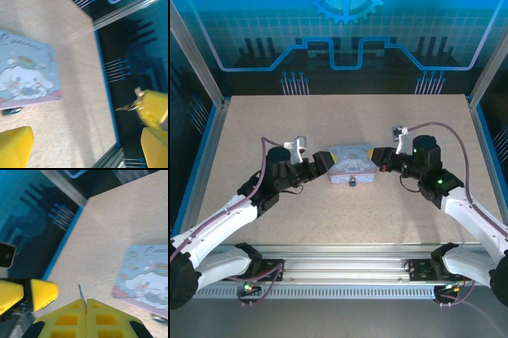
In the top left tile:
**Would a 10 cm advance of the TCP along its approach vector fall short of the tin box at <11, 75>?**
yes

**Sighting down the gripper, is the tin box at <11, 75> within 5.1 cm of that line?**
no

